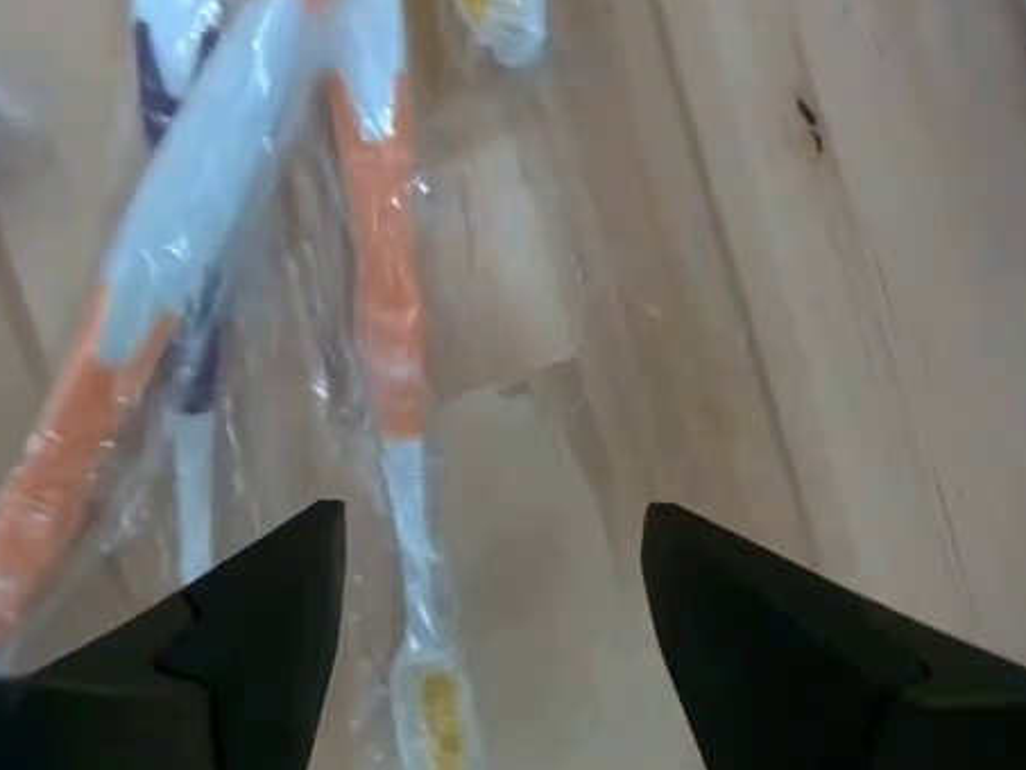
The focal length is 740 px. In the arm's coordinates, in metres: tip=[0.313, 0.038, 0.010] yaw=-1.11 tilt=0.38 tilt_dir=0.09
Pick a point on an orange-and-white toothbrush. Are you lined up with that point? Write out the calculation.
Orange-and-white toothbrush: at (390, 383)
Going straight down, the gripper lands at: (467, 510)
Error right in the image ≈ -0.013 m
Error up in the image ≈ 0.022 m
Image right, in the arm's axes = (cos(yaw), sin(yaw)) = (cos(-1.11), sin(-1.11)) = (0.445, -0.896)
Image up, in the arm's axes = (-sin(yaw), cos(yaw)) = (0.896, 0.445)
Move = error right × image right + error up × image up = -0.013 × (0.445, -0.896) + 0.022 × (0.896, 0.445) = (0.014, 0.021) m
Target = tip + move = (0.313, 0.038) + (0.014, 0.021) = (0.327, 0.059) m
Length of the move = √(0.014² + 0.021²) = 0.025 m
Lined up (within 0.02 m)? 0.025 ≥ 0.02, so no
